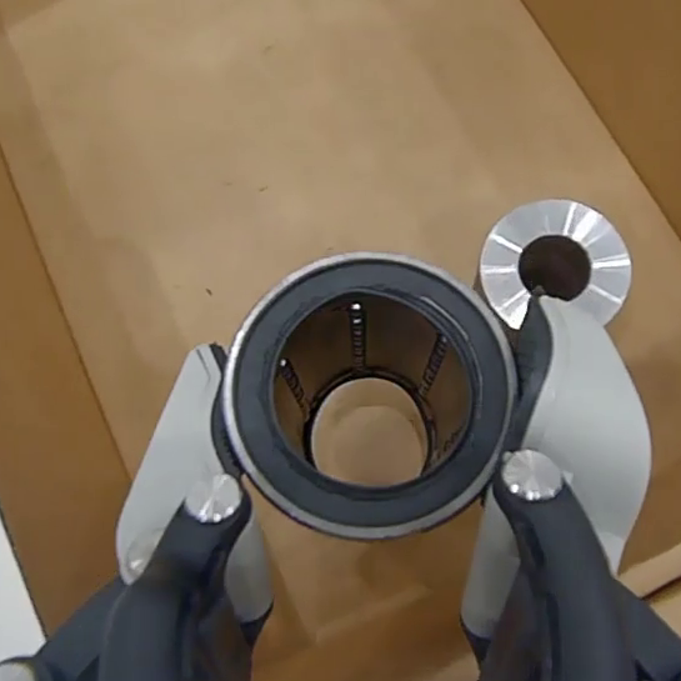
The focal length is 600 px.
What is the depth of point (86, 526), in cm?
15.9
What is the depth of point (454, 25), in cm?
22.2
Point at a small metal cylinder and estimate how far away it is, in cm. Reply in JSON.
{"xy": [555, 248], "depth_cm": 15.4}
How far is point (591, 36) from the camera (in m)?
0.196
